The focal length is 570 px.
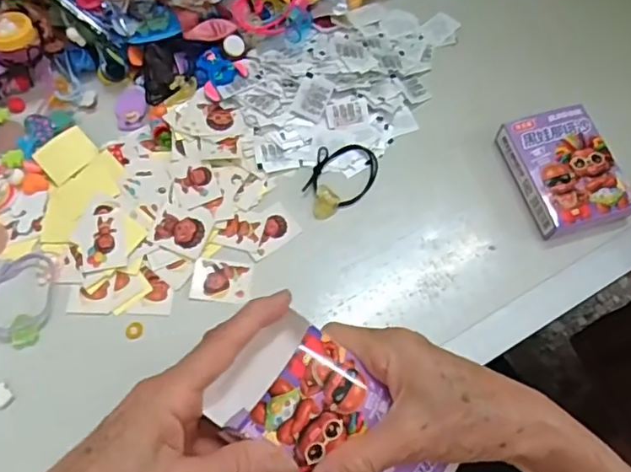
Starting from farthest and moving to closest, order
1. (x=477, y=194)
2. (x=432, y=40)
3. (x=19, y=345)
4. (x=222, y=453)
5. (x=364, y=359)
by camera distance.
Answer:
(x=432, y=40) → (x=477, y=194) → (x=19, y=345) → (x=364, y=359) → (x=222, y=453)

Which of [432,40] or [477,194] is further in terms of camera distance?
[432,40]

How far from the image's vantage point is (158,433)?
0.258m

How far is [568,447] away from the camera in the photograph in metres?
0.274

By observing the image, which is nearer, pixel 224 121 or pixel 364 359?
pixel 364 359

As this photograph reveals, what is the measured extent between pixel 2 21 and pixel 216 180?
0.198 meters

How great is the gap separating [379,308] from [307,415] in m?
0.122

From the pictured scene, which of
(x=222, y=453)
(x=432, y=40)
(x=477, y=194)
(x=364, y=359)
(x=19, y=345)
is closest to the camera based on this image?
(x=222, y=453)

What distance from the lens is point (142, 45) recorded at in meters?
0.451

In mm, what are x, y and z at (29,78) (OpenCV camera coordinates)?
(-219, -121, 441)

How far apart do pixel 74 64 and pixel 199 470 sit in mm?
341

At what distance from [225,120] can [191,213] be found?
8.1 centimetres

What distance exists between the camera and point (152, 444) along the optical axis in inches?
10.06

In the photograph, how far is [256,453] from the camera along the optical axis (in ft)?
0.902

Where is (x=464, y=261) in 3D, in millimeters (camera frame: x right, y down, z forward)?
(106, 18, 404)

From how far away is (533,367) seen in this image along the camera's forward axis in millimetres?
1026

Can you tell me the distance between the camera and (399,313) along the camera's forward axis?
38.9 cm

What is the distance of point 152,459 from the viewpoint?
0.833 ft

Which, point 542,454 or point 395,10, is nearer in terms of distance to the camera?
point 542,454

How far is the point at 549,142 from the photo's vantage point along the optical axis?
414 mm

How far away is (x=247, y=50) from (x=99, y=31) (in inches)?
4.41

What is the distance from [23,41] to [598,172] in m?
0.431

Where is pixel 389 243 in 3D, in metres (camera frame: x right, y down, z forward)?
(0.053, 0.005, 0.412)
